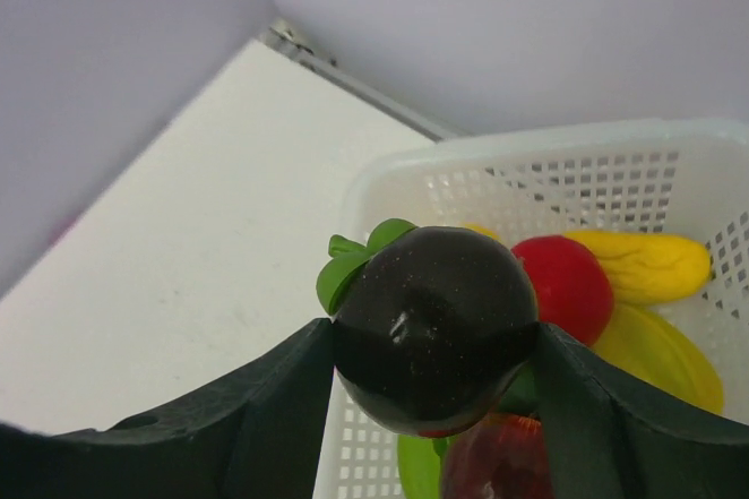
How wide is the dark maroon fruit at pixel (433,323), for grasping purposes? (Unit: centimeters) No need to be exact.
About 5 cm, judging by the image.

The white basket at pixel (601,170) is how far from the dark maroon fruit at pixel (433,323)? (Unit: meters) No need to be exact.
About 0.23 m apart.

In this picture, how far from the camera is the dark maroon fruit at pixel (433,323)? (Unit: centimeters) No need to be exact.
The camera is 12 cm from the dark maroon fruit at pixel (433,323).

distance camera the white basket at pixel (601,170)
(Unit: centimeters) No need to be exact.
Looks like 32 cm.

